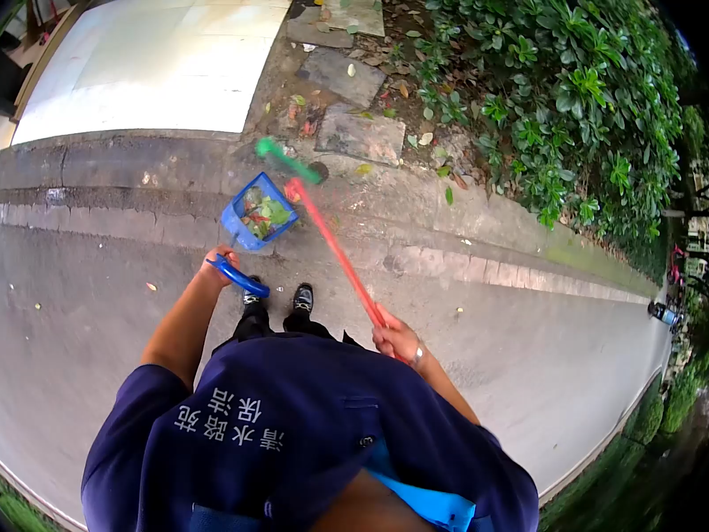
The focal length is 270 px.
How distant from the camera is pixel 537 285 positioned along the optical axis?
1687 mm

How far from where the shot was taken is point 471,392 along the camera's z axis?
170.5 centimetres

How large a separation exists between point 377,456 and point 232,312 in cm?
108.6

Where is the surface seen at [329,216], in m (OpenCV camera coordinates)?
(-0.107, -0.218, 1.180)

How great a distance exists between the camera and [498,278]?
1507 mm

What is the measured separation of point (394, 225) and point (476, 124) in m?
0.774

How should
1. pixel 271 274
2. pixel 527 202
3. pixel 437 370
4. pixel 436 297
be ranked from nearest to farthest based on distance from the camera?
pixel 437 370
pixel 527 202
pixel 271 274
pixel 436 297

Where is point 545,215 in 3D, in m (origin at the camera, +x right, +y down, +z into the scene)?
(0.726, -0.191, 0.836)

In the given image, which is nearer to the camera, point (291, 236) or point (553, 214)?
point (553, 214)

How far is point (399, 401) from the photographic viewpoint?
0.724 ft

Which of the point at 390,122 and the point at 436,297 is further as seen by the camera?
the point at 436,297

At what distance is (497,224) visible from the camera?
55.47 inches

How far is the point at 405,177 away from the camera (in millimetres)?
1204

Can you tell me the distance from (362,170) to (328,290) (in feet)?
1.826

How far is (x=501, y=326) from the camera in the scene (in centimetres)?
158.1

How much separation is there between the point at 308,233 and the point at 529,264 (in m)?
1.483

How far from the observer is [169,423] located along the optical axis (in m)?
0.125

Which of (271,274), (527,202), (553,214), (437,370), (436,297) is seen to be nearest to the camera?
(437,370)

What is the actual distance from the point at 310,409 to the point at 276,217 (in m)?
1.002

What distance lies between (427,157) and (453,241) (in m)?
0.451

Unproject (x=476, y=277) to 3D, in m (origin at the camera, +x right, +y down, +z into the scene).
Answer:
(0.707, 0.063, 1.467)

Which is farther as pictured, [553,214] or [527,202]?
[527,202]

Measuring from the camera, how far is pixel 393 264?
1.301m
